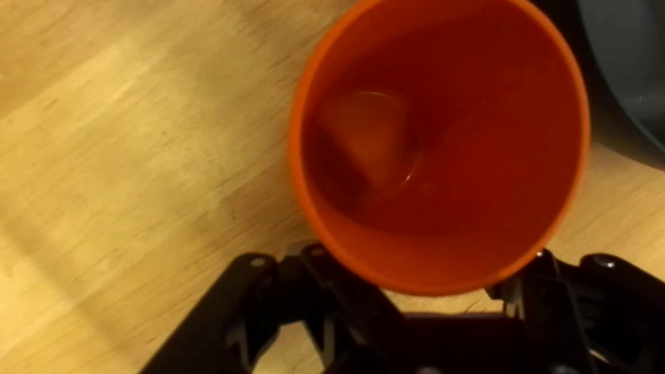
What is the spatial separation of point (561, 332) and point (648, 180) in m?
0.171

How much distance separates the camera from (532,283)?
0.326 ft

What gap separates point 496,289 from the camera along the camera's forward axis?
136 millimetres

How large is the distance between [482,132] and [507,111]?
0.015m

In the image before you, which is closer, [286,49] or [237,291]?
[237,291]

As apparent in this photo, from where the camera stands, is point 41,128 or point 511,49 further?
point 41,128

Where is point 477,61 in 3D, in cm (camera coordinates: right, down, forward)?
(4.4, -4.0, 11.8)

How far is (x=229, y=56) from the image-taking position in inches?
6.41

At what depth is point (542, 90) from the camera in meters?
0.105

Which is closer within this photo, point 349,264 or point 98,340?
point 349,264

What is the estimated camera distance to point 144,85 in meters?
0.159

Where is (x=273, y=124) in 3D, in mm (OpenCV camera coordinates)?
(-27, -28, 169)

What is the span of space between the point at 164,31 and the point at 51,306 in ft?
0.413

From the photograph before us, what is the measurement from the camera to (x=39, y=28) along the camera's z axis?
0.151 metres

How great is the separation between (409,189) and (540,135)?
70 mm

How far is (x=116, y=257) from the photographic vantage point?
0.164 m

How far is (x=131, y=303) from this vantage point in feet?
0.548

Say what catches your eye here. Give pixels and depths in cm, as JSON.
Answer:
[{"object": "black bowl", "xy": [631, 56], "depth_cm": 18.9}, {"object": "orange cup", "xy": [442, 171], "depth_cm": 15.9}]
